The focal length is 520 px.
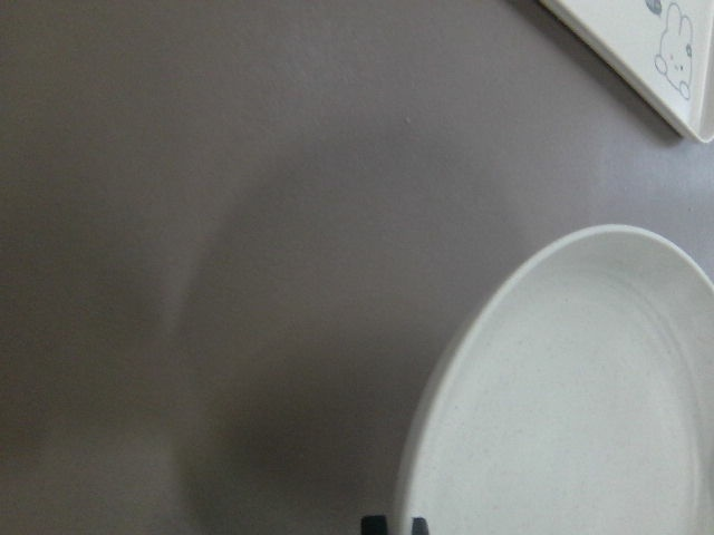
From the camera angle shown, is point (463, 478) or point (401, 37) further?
point (401, 37)

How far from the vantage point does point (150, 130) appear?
0.545 ft

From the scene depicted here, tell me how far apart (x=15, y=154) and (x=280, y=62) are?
3.72 inches

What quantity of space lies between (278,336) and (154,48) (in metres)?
0.106

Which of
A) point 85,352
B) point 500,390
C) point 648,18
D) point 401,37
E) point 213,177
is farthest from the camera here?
point 648,18

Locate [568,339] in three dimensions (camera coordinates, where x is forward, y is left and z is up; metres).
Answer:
(0.216, -0.088, -0.029)

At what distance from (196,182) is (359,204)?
6.9 cm

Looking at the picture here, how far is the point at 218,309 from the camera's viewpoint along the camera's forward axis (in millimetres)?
180

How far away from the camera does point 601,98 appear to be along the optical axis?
328mm

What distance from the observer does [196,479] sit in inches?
6.92

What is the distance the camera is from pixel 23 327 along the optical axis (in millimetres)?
146

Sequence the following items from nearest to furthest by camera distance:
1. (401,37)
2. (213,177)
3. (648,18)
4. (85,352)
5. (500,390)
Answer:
(85,352) < (213,177) < (500,390) < (401,37) < (648,18)

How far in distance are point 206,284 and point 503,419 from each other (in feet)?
0.404

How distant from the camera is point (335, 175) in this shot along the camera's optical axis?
0.208 metres

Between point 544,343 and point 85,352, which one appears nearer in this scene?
point 85,352

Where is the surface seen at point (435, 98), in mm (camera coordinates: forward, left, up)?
(242, -36, 80)

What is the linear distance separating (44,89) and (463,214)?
178 mm

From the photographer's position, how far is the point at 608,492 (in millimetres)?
226

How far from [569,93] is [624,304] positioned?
14.4cm

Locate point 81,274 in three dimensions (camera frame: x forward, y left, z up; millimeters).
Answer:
(155, 82, -1)

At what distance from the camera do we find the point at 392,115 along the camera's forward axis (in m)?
0.226

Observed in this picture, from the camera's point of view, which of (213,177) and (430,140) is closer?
(213,177)

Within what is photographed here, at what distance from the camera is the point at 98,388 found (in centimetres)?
15.8
